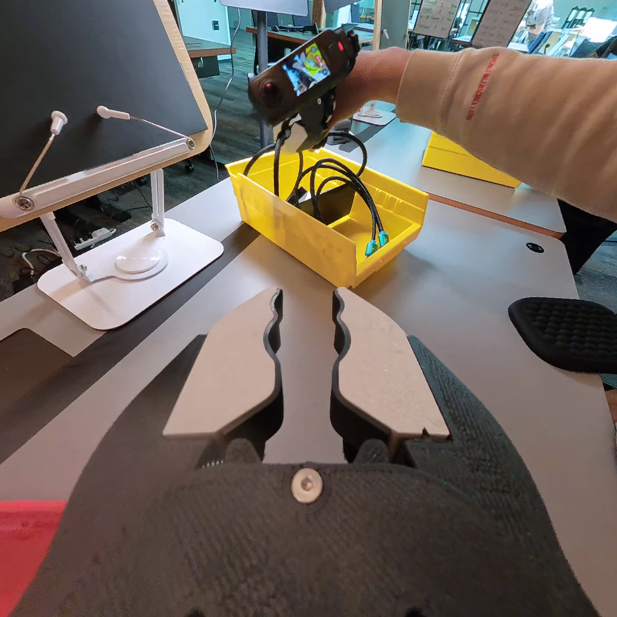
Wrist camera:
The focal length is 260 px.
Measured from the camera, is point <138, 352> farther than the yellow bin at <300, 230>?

no

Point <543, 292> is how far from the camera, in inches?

18.1 inches

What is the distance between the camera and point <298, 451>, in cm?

26.4 centimetres

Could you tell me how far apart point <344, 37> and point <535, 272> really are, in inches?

19.8 inches

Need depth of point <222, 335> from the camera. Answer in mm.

94 millimetres

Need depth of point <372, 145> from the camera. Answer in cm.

83.4 centimetres

